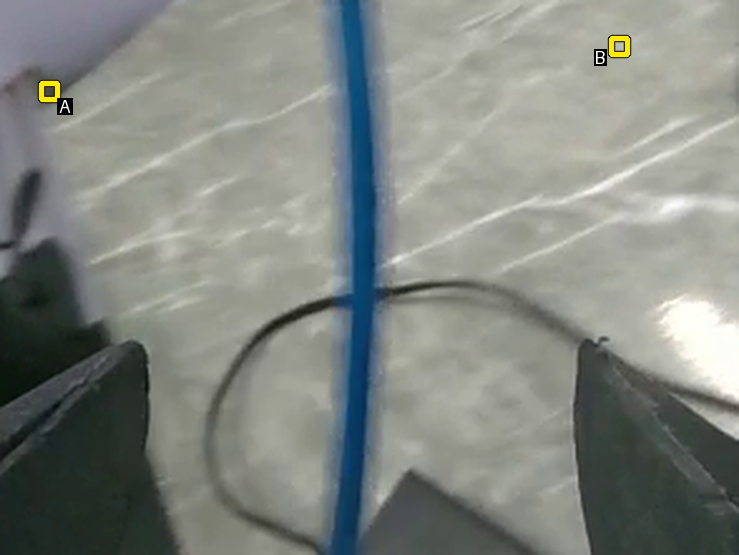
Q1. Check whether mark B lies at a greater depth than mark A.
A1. no

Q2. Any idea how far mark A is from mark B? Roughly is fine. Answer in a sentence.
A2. The straight-line distance between mark A and mark B is 0.45 m.

